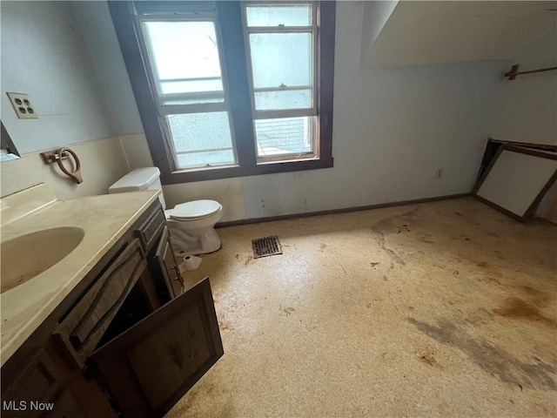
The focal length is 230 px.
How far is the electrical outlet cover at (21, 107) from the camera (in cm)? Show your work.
Endpoints: (6, 92), (37, 118)
Real size ≈ 20.1 cm
Apparent size = √((37 - 6)² + (118 - 92)²) = 40 px
Distance from the camera = focal length × real size / apparent size = 230 × 20.1 / 40 = 115.6 cm
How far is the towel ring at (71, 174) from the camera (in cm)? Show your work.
Endpoints: (60, 148), (81, 183)
Real size ≈ 23.9 cm
Apparent size = √((81 - 60)² + (183 - 148)²) = 41 px
Distance from the camera = focal length × real size / apparent size = 230 × 23.9 / 41 = 134.1 cm
